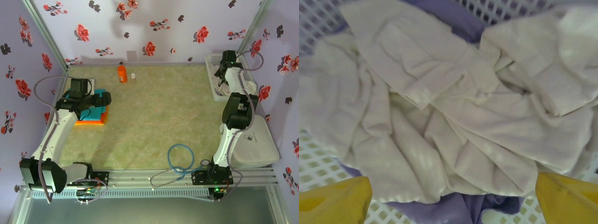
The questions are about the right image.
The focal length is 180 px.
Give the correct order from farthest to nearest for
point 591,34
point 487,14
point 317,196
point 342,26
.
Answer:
point 342,26 → point 487,14 → point 591,34 → point 317,196

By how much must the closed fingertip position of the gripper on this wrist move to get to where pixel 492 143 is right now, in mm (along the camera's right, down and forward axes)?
(37, -8, 73)

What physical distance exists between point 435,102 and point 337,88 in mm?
107

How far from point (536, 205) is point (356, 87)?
238 millimetres

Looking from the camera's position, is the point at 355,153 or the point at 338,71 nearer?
the point at 355,153

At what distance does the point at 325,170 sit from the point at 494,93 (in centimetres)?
17.3

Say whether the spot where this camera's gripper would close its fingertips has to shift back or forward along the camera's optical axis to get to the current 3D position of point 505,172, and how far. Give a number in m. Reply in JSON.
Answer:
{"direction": "forward", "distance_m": 0.065}

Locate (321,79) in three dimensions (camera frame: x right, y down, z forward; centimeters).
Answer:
(-13.4, -3.4, 18.8)

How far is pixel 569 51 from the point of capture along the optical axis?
156 mm

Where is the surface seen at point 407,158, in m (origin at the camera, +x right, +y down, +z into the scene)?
(-0.041, 0.044, 0.176)

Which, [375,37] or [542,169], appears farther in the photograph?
[375,37]

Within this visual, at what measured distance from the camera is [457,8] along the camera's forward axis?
209mm

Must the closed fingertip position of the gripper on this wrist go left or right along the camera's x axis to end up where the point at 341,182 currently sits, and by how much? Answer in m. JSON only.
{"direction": "left", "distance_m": 0.053}

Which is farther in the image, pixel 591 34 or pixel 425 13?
pixel 425 13

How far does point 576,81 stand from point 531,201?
0.139 metres

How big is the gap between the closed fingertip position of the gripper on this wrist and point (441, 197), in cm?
10.2

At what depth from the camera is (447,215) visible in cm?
17.2

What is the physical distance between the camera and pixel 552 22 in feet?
0.505

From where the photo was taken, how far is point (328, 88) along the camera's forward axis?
7.32 inches

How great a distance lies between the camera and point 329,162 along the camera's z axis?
6.57 inches

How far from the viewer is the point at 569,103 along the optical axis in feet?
0.474

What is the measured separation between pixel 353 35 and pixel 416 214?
8.24 inches

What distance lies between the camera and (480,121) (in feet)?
0.571

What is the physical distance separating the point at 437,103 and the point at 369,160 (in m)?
0.082

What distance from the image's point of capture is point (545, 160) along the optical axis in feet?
0.474

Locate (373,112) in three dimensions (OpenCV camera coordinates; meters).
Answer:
(-0.075, 0.000, 0.178)

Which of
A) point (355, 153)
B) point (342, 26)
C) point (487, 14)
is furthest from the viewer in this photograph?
point (342, 26)
